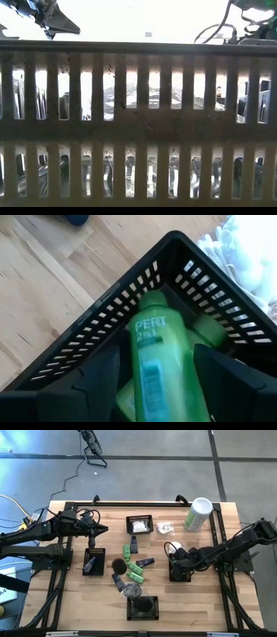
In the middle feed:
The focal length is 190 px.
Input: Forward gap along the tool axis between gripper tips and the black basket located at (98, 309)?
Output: 1.0 cm
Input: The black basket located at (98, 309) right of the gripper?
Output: no
